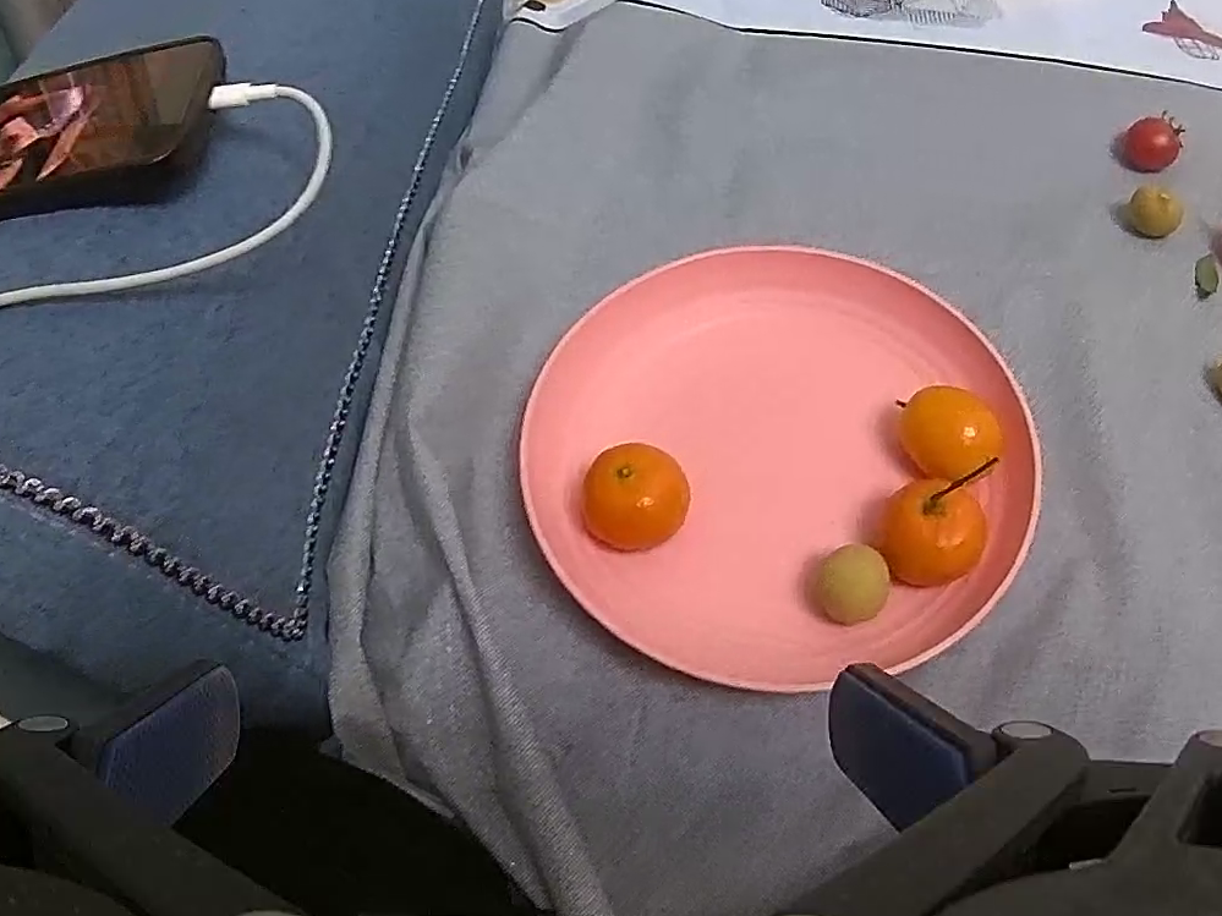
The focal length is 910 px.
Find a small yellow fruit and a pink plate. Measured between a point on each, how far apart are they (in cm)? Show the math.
Small yellow fruit: pixel (853, 580), depth ≈ 29.9 cm
Pink plate: pixel (763, 365), depth ≈ 36.8 cm
Gap in the image plane ≈ 8.2 cm
Depth gap = 36.8 − 29.9 = 6.9 cm
Distance = √(gap in the image plane² + depth gap²) = √(8.2² + 6.9²) = 10.7 cm
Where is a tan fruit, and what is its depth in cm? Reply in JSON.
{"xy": [1151, 209], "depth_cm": 37.8}
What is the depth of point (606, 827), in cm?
28.1
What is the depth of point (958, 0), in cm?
51.4
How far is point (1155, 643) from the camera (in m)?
0.279
